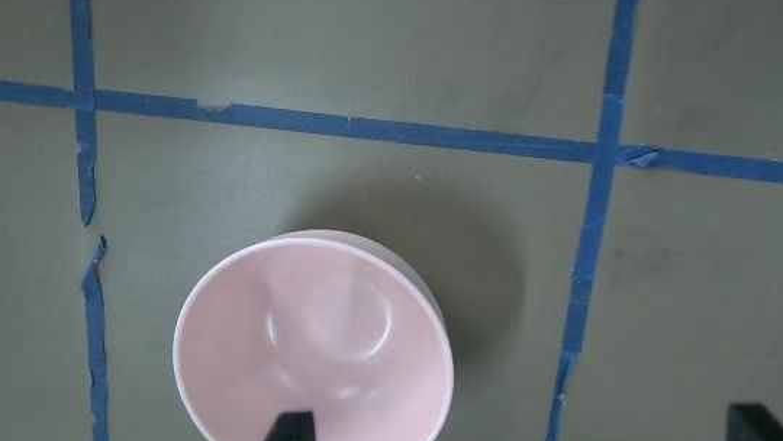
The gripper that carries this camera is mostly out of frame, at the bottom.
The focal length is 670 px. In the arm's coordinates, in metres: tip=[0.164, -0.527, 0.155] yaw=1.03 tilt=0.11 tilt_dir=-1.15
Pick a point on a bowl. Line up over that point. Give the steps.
Bowl: pixel (316, 322)
Spot straight below the gripper: (516, 237)
Offset right in the image ≈ -0.099 m
Offset up in the image ≈ -0.043 m
Image right, in the arm's axes = (cos(yaw), sin(yaw)) = (cos(1.03), sin(1.03)) = (0.515, 0.857)
Image up, in the arm's axes = (-sin(yaw), cos(yaw)) = (-0.857, 0.515)
Move = offset right * image right + offset up * image up = -0.099 * (0.515, 0.857) + (-0.043) * (-0.857, 0.515) = (-0.014, -0.107) m
Target = tip + move = (0.164, -0.527) + (-0.014, -0.107) = (0.150, -0.634) m
Distance to move = sqrt((-0.014)^2 + (-0.107)^2) = 0.108 m
Lined up to begin with (within 0.02 m)? 0.108 >= 0.02, so no
